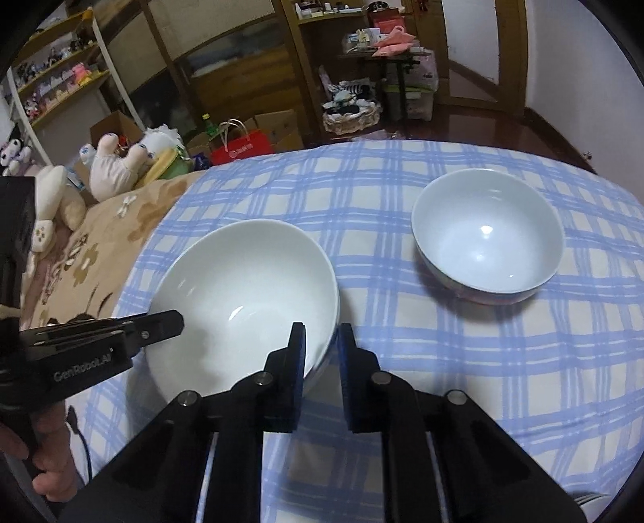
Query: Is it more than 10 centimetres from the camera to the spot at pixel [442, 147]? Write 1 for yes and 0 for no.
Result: 1
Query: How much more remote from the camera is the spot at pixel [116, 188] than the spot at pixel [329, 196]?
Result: The spot at pixel [116, 188] sits 30.3 centimetres further back.
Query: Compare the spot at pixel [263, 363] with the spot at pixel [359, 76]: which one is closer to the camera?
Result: That would be the spot at pixel [263, 363].
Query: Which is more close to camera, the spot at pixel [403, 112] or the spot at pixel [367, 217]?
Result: It's the spot at pixel [367, 217].
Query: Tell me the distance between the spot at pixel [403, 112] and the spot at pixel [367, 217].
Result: I'd say 110.5 centimetres.
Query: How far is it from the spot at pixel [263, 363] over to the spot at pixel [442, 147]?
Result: Straight line: 30.6 centimetres.
